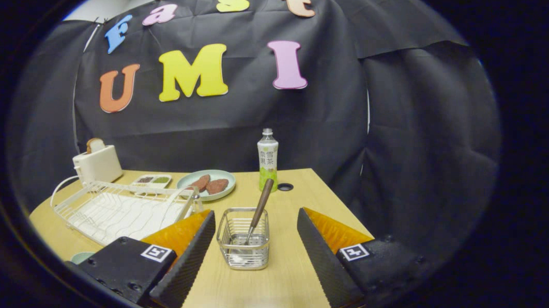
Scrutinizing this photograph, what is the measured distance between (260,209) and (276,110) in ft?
1.96

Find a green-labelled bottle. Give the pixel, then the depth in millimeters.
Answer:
(268, 159), 471 millimeters

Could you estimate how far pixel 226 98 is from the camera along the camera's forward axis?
699 millimetres

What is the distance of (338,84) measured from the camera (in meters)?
0.74

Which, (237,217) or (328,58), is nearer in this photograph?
(237,217)

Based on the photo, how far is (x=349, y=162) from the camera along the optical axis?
0.84 m

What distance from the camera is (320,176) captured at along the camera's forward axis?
2.785 ft

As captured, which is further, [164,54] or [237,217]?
[164,54]

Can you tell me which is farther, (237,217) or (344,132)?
(344,132)

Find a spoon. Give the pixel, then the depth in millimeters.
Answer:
[260, 209], 249 millimeters

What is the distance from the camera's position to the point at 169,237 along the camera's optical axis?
8.3cm

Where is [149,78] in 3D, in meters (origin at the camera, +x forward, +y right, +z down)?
(0.576, -0.626, -0.438)

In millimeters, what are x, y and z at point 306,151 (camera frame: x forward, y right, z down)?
(811, 159, -14)

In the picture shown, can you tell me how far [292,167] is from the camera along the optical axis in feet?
2.71

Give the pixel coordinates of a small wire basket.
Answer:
(244, 251)

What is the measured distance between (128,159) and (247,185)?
722mm

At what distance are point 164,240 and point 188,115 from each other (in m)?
0.74

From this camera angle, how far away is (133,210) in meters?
0.30

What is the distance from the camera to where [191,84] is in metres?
0.65

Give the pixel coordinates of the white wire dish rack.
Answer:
[120, 210]

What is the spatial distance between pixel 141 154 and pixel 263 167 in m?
0.69

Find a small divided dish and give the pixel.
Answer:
(152, 181)

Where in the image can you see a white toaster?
(98,163)
